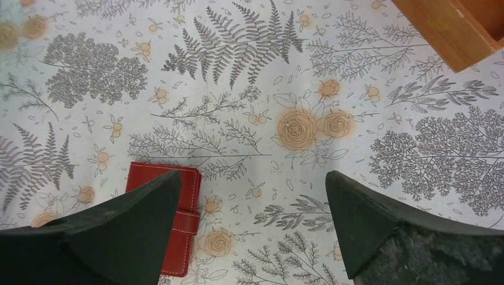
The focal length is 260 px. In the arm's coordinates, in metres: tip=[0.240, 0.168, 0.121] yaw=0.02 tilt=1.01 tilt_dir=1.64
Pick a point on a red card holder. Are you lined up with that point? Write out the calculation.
Red card holder: pixel (144, 171)
Spot straight below the gripper: (264, 177)
Gap right in the image: about -0.119 m
Gap up in the image: about 0.006 m
Image right, in the arm's axes = (cos(yaw), sin(yaw)) = (cos(0.02), sin(0.02)) = (1.000, 0.020)
Image up, in the arm's axes = (-sin(yaw), cos(yaw)) = (-0.020, 1.000)
Move = gap right * image right + gap up * image up = -0.119 * (1.000, 0.020) + 0.006 * (-0.020, 1.000) = (-0.119, 0.004) m
Target = tip + move = (0.240, 0.168) + (-0.119, 0.004) = (0.121, 0.172) m
Length of the move = sqrt((-0.119)^2 + 0.004^2) = 0.119 m
Lined up (within 0.02 m)? 0.119 >= 0.02, so no
